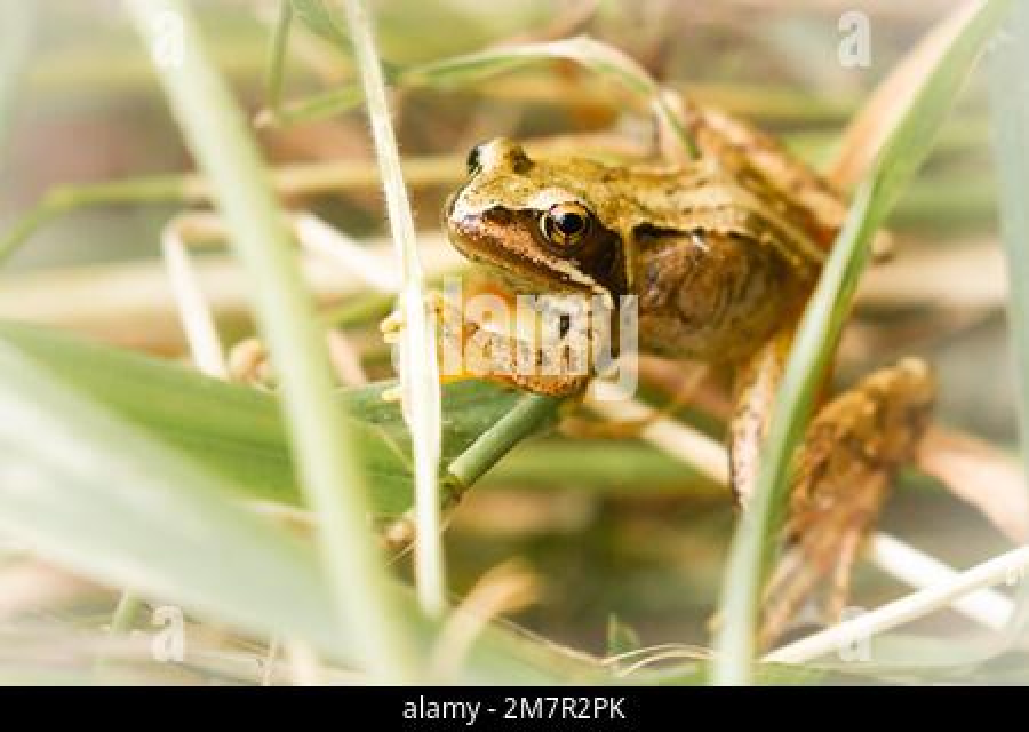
Q: Tell me the distance from the viewpoint to the frog at pixel (710, 309).
[a] 34.5 centimeters [b] 15.8 centimeters
A: [b]
Q: Tell me the distance from the viewpoint to the surface at (634, 12).
[a] 42.1 centimeters [b] 18.2 centimeters [c] 27.7 centimeters
A: [b]
Q: Tell me the distance from the viewpoint to the surface at (840, 40).
[a] 26.4 centimeters [b] 37.6 centimeters [c] 18.6 centimeters
A: [c]
Q: Tell me the distance from the viewpoint to the surface at (177, 531).
[a] 10.6 centimeters [b] 21.8 centimeters [c] 5.2 centimeters [d] 2.5 centimeters
A: [a]
Q: Tell me the distance from the viewpoint to the surface at (604, 223).
[a] 32.0 centimeters [b] 68.2 centimeters [c] 15.0 centimeters [d] 145.7 centimeters
A: [c]
